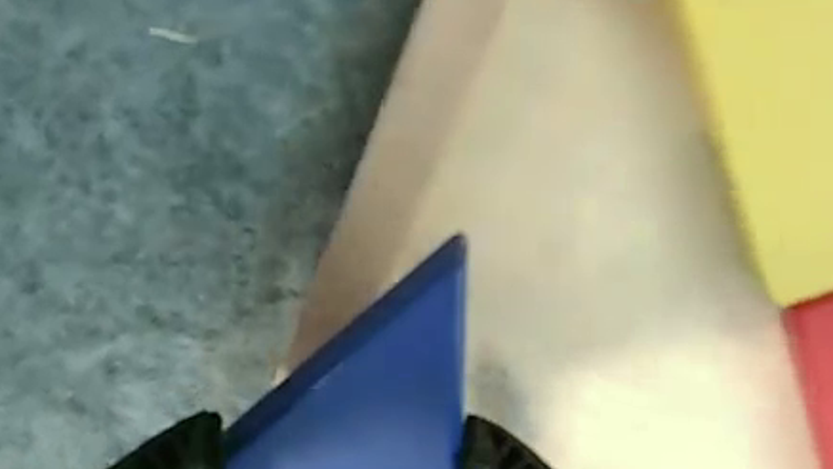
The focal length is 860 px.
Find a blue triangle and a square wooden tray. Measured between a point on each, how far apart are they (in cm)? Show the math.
Blue triangle: pixel (397, 378), depth ≈ 11.0 cm
Square wooden tray: pixel (416, 159), depth ≈ 11.7 cm
Offset in the image plane ≈ 2.9 cm
Depth offset = 11.7 - 11.0 = 0.7 cm
Straight-line distance = √(offset in the image plane² + depth offset²) = √(2.9² + 0.7²) = 3.0 cm
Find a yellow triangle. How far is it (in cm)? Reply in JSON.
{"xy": [788, 75], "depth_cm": 10.6}
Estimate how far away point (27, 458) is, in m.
0.158
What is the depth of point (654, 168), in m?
0.122
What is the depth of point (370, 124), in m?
0.125
